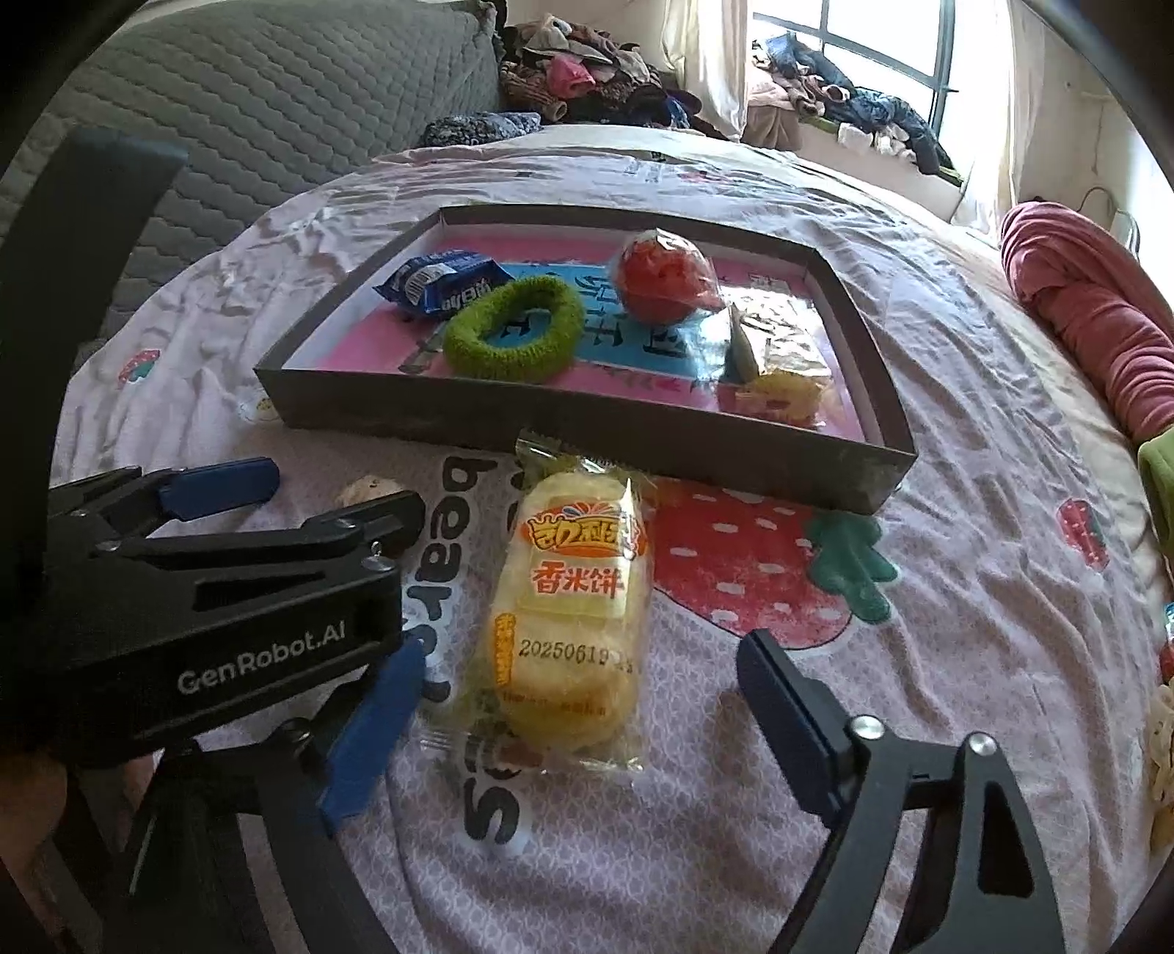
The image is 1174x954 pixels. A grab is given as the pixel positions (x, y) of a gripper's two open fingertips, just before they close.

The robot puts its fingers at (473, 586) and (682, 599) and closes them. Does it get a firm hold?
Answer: Yes

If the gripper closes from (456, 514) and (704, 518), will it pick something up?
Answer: Yes

